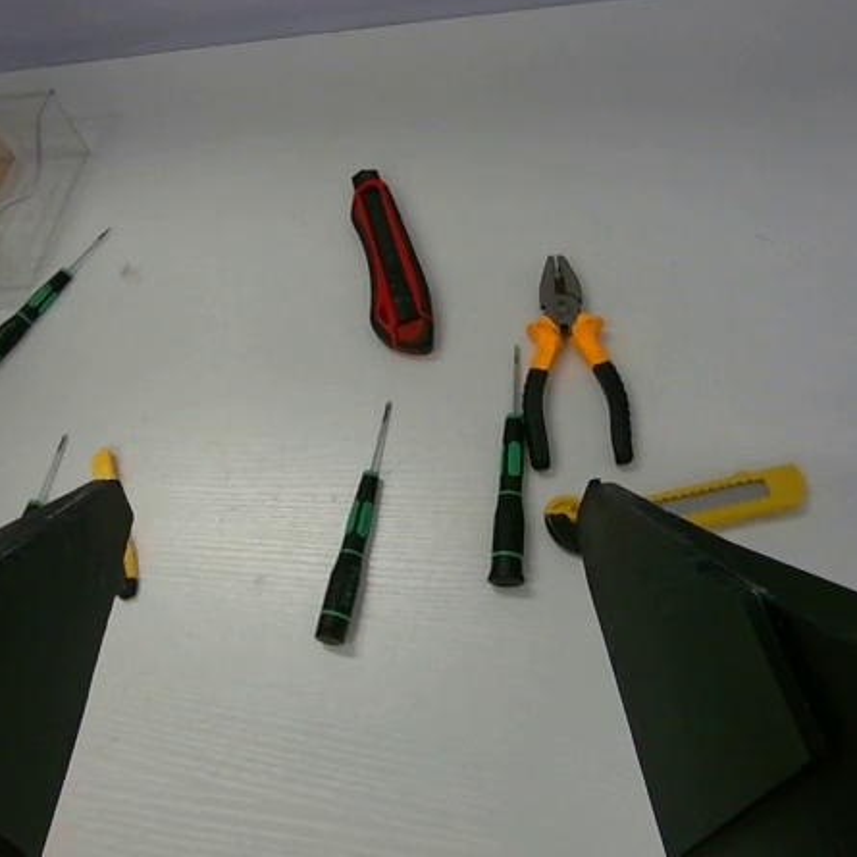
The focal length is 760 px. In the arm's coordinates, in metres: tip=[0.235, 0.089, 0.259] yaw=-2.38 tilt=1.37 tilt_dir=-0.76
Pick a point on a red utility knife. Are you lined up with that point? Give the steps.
Red utility knife: pixel (395, 264)
Spot straight below the gripper: (487, 689)
Error right in the picture ≈ -0.034 m
Error up in the picture ≈ 0.255 m
Picture right, in the arm's axes = (cos(yaw), sin(yaw)) = (cos(-2.38), sin(-2.38)) = (-0.724, -0.690)
Picture up, in the arm's axes = (-sin(yaw), cos(yaw)) = (0.690, -0.724)
Move = error right × picture right + error up × picture up = -0.034 × (-0.724, -0.690) + 0.255 × (0.690, -0.724) = (0.201, -0.161) m
Target = tip + move = (0.235, 0.089) + (0.201, -0.161) = (0.436, -0.072) m
Distance to move = √(0.201² + (-0.161)²) = 0.258 m
Lined up (within 0.02 m)? 0.258 ≥ 0.02, so no
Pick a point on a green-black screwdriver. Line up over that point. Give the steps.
Green-black screwdriver: pixel (355, 559)
Spot straight below the gripper: (487, 689)
Error right in the picture ≈ -0.063 m
Error up in the picture ≈ 0.067 m
Picture right, in the arm's axes = (cos(yaw), sin(yaw)) = (cos(-2.38), sin(-2.38)) = (-0.724, -0.690)
Picture up, in the arm's axes = (-sin(yaw), cos(yaw)) = (0.690, -0.724)
Move = error right × picture right + error up × picture up = -0.063 × (-0.724, -0.690) + 0.067 × (0.690, -0.724) = (0.092, -0.005) m
Target = tip + move = (0.235, 0.089) + (0.092, -0.005) = (0.327, 0.084) m
Distance to move = √(0.092² + (-0.005)²) = 0.092 m
Lined up to begin with (within 0.02 m)? 0.092 ≥ 0.02, so no
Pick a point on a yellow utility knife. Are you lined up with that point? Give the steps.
Yellow utility knife: pixel (713, 497)
Spot straight below the gripper: (487, 689)
Error right in the picture ≈ 0.122 m
Error up in the picture ≈ 0.086 m
Picture right, in the arm's axes = (cos(yaw), sin(yaw)) = (cos(-2.38), sin(-2.38)) = (-0.724, -0.690)
Picture up, in the arm's axes = (-sin(yaw), cos(yaw)) = (0.690, -0.724)
Move = error right × picture right + error up × picture up = 0.122 × (-0.724, -0.690) + 0.086 × (0.690, -0.724) = (-0.029, -0.146) m
Target = tip + move = (0.235, 0.089) + (-0.029, -0.146) = (0.206, -0.057) m
Distance to move = √((-0.029)² + (-0.146)²) = 0.149 m
Lined up (within 0.02 m)? 0.149 ≥ 0.02, so no
